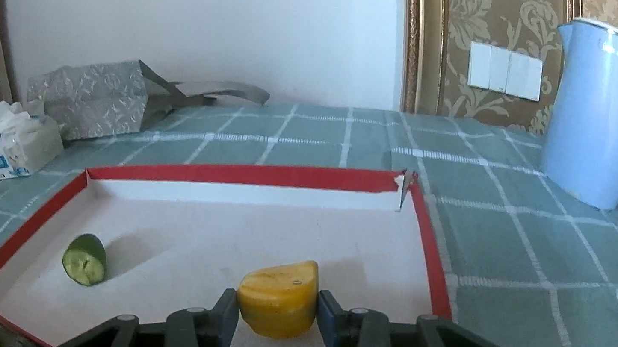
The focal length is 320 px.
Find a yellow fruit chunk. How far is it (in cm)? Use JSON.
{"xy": [278, 298], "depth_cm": 12.4}
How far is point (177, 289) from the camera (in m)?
0.200
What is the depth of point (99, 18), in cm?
63.6
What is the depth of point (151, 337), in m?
0.084
